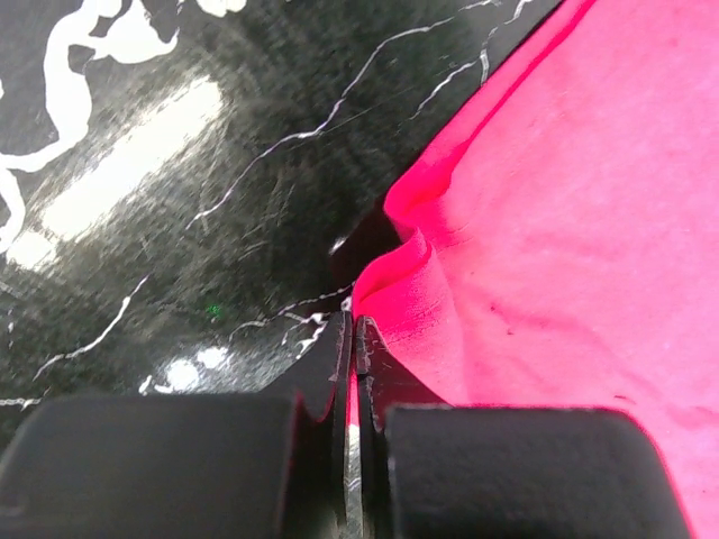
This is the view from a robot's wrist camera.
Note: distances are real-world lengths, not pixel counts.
From the spot at pixel x=554, y=440 to the spot at pixel x=397, y=199 it is 13.3 cm.
The spot at pixel x=174, y=115 appears at a camera distance of 13.8 cm.
Comparing the spot at pixel x=75, y=83 with the spot at pixel x=554, y=440, the object at greater depth is the spot at pixel x=75, y=83.
The image puts the spot at pixel x=526, y=302 at a depth of 18.3 cm.
